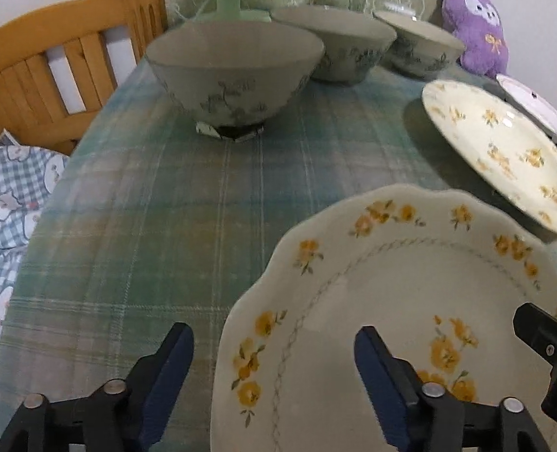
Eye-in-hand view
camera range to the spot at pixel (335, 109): 0.255 metres.
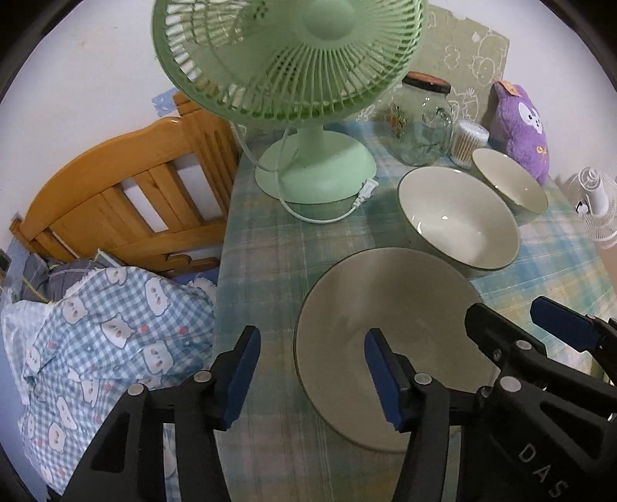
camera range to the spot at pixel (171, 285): 0.502 metres.
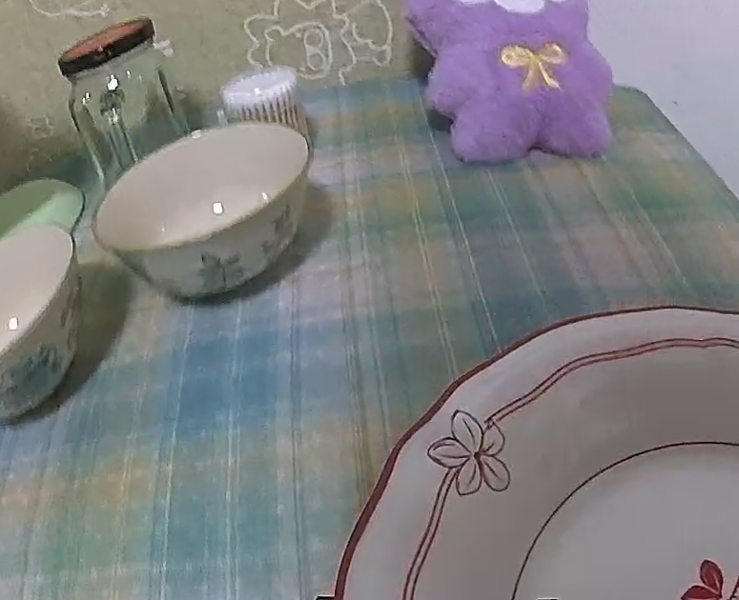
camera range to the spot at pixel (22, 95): 0.481 metres.
